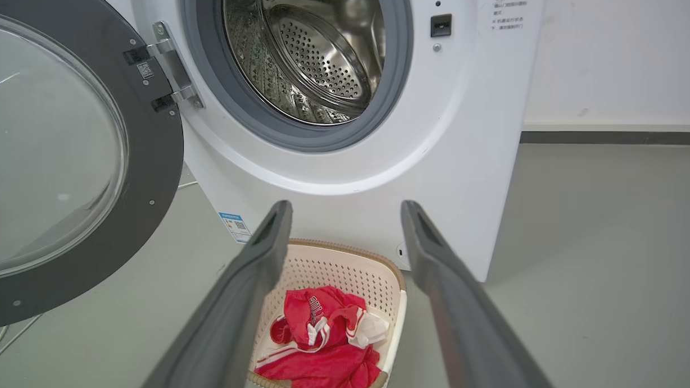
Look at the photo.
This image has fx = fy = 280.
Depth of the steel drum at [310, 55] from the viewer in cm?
74.3cm.

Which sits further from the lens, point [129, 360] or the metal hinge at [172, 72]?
Point [129, 360].

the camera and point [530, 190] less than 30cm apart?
No.

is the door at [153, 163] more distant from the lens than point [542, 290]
No.

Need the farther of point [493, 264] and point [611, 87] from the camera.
Point [611, 87].

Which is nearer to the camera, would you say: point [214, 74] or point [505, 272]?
Point [214, 74].

